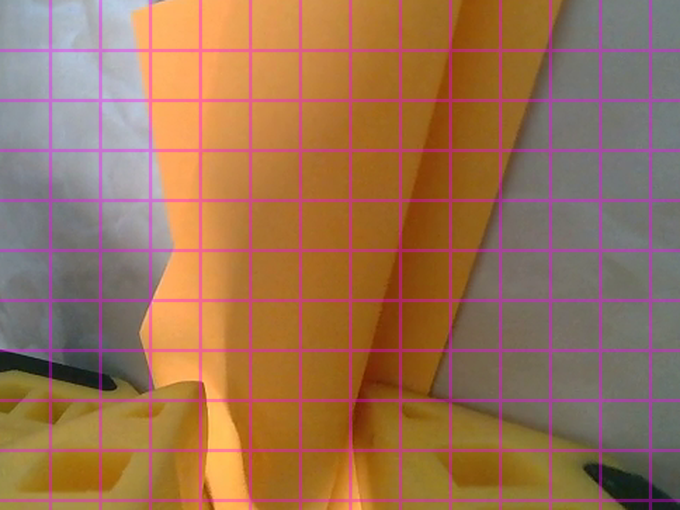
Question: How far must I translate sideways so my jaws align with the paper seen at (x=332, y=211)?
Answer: Right: 0.005 metres

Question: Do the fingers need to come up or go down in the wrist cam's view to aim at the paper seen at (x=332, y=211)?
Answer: Up

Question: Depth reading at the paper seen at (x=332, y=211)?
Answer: 0.074 metres

